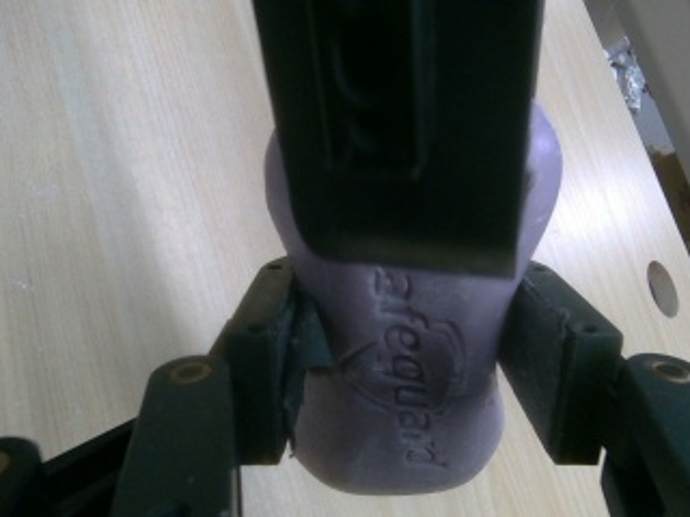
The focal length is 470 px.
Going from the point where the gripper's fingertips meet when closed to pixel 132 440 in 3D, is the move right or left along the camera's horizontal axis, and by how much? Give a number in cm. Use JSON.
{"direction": "left", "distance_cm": 3.7}

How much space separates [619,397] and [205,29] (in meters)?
0.218

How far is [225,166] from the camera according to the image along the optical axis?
0.198m

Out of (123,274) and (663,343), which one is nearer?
(123,274)

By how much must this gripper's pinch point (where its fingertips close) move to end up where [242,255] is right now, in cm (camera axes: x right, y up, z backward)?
(-5.4, 0.8, -8.0)

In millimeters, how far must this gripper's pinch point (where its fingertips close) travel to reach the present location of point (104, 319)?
105

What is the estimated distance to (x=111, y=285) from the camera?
16.3cm

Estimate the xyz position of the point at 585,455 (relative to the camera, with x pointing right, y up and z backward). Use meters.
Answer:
(0.037, -0.030, -0.070)

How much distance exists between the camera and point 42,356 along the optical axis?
14.7 cm

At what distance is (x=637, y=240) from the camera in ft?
1.277

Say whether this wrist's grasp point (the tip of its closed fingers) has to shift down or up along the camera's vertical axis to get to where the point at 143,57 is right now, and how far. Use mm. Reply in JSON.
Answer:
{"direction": "up", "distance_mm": 88}

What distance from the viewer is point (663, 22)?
120.4 cm

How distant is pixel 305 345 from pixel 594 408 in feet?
0.149

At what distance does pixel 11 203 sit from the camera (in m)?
0.154

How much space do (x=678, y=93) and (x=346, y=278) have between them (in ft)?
4.903

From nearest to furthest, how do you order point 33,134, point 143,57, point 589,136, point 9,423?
point 9,423
point 33,134
point 143,57
point 589,136

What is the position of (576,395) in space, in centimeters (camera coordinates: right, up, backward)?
(3.3, -1.9, -6.5)

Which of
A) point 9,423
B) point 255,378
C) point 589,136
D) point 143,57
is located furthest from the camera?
point 589,136

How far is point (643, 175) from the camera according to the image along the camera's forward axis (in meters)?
0.435

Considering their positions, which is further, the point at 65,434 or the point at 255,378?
the point at 65,434

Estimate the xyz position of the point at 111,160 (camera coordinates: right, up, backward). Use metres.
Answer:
(-0.086, 0.036, -0.174)

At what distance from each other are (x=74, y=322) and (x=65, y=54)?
0.100 meters

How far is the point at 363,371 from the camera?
79 mm

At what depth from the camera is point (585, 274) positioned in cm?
32.9

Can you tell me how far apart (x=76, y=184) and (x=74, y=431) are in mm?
82

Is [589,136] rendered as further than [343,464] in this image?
Yes

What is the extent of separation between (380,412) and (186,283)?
116 millimetres
